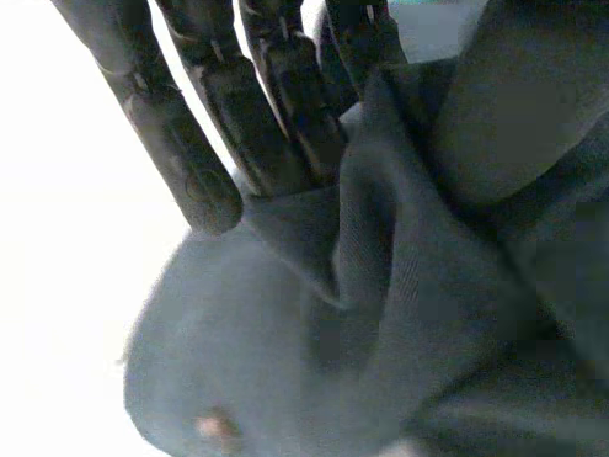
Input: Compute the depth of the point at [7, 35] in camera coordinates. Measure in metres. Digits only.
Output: 0.654
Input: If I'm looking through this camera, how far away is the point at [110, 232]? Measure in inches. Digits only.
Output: 26.6
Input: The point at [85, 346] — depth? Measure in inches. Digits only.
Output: 25.2
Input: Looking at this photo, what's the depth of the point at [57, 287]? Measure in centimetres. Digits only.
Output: 63.5
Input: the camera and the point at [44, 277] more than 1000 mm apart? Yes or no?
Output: No
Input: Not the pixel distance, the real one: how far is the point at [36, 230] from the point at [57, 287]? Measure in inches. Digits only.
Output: 3.0
